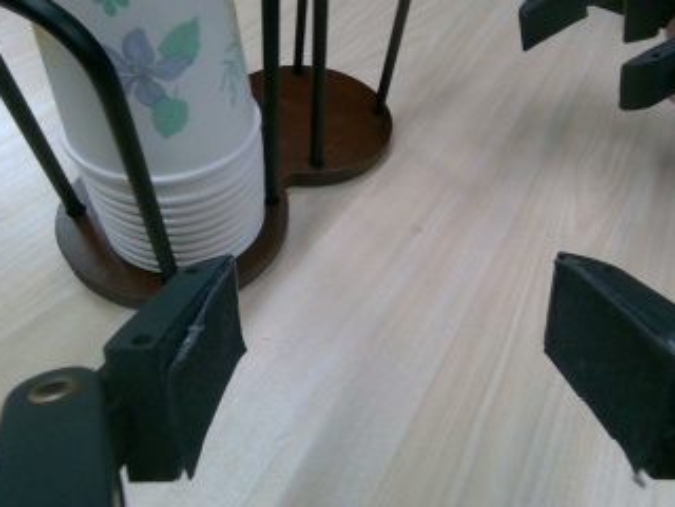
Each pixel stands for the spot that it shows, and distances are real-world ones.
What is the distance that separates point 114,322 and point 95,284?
0.059 feet

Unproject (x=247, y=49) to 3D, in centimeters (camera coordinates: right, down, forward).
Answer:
(-6.6, -15.1, 33.8)

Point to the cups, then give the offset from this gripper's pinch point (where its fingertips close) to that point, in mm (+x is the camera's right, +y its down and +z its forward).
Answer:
[174,136], offset (-66, -44, 36)

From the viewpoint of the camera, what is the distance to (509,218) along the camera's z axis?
0.26 meters

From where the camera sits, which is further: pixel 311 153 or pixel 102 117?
pixel 311 153

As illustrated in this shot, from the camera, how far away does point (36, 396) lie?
2.46 inches

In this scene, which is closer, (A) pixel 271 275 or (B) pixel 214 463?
(B) pixel 214 463

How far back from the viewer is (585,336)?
8.6 cm

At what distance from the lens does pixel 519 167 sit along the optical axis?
0.933 feet

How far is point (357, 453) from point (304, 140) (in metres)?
0.17

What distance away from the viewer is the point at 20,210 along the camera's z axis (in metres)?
0.23

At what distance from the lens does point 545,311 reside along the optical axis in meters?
0.22

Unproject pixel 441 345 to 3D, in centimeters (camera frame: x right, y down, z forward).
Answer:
(4.7, 4.1, 20.3)

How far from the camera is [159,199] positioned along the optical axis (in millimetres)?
164

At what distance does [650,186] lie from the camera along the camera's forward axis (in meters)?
0.29

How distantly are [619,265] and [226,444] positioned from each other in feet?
0.71

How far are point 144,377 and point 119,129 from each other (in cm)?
8.3

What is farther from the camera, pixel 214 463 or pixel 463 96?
pixel 463 96
